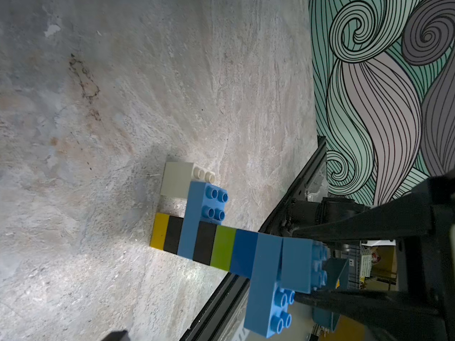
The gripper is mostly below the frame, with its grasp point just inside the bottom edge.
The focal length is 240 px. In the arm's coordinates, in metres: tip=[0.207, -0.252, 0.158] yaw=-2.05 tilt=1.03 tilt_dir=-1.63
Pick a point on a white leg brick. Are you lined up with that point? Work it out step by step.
White leg brick: at (178, 178)
Spot straight below the gripper: (72, 263)
Error right in the picture ≈ 0.086 m
Error up in the picture ≈ 0.057 m
Picture right, in the arm's axes = (cos(yaw), sin(yaw)) = (cos(-2.05), sin(-2.05)) = (-0.461, -0.887)
Picture up, in the arm's axes = (-sin(yaw), cos(yaw)) = (0.887, -0.461)
Move = error right · picture right + error up · picture up = 0.086 · (-0.461, -0.887) + 0.057 · (0.887, -0.461) = (0.011, -0.103) m
New position = tip + move = (0.207, -0.252) + (0.011, -0.103) = (0.218, -0.355) m
Distance to move = √(0.011² + (-0.103)²) = 0.104 m
Lined up (within 0.02 m)? 0.104 ≥ 0.02, so no
